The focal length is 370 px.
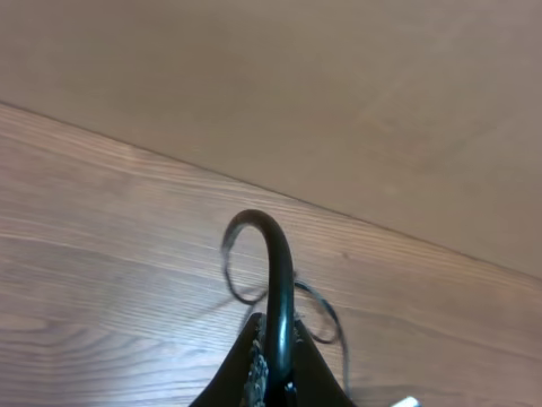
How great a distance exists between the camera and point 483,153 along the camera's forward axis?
0.46 m

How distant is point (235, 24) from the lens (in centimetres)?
34.7

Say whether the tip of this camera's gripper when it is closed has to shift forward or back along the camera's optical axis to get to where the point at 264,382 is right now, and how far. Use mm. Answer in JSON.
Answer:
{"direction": "back", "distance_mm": 24}

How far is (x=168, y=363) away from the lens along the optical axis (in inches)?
17.91

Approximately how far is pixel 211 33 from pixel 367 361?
503 millimetres

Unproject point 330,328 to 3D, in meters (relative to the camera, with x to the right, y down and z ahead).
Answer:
(0.091, 0.191, 0.558)

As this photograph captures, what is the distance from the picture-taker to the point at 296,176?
562mm

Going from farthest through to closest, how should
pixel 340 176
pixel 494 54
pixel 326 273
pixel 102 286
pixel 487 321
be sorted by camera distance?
1. pixel 487 321
2. pixel 326 273
3. pixel 340 176
4. pixel 102 286
5. pixel 494 54

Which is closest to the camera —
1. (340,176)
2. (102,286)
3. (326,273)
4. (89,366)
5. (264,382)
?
(264,382)

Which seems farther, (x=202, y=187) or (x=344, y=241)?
(x=344, y=241)

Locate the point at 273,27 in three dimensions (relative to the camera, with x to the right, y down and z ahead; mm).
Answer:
(3, -166, 345)

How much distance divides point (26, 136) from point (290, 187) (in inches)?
14.73

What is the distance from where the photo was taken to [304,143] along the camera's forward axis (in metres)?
0.49

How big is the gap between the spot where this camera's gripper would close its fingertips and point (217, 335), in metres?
0.43

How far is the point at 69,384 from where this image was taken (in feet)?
1.34

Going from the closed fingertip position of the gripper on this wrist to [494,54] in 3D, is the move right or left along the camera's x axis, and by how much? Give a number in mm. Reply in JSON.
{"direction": "right", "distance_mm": 208}

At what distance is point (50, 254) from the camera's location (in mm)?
449

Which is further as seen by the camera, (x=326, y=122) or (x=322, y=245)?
(x=322, y=245)

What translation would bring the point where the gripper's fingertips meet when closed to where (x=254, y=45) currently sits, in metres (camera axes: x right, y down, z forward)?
(-0.018, -0.191, 0.270)

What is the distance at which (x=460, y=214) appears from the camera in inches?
23.40

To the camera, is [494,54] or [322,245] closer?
[494,54]

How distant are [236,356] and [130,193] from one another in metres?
0.48

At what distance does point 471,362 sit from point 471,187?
0.33 meters

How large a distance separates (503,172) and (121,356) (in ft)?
1.78

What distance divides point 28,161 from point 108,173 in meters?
0.10

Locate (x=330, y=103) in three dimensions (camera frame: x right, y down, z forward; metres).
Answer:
(0.068, -0.115, 0.419)

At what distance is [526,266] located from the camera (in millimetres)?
748
